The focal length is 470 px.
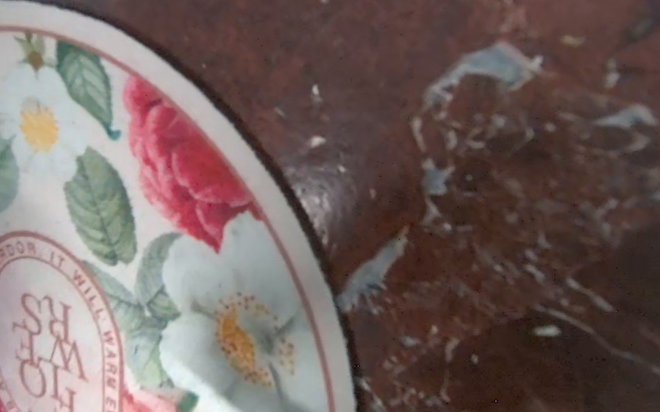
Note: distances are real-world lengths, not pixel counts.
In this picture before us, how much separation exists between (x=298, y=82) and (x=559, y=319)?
0.192 ft

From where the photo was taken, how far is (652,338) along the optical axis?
0.085m

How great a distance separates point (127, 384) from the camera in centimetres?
12.1

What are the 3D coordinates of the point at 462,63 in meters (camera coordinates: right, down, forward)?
(0.021, -0.022, 0.081)

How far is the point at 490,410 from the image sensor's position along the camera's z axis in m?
0.096

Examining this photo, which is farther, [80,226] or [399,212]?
[80,226]

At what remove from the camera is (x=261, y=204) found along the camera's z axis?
0.096m

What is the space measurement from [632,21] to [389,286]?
0.054 metres

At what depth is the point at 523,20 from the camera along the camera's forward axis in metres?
0.077

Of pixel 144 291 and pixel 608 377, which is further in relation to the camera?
pixel 144 291

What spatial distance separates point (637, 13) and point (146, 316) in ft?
0.357

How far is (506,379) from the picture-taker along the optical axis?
0.093 m

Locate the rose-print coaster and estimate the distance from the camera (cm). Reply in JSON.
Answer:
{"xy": [102, 197], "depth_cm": 10.7}

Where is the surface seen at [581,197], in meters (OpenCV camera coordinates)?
(0.038, -0.002, 0.082)

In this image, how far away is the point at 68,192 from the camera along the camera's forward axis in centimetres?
11.0

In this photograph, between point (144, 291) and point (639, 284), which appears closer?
point (639, 284)

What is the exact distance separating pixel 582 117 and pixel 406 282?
1.51 inches

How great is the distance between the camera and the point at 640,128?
7.7 centimetres
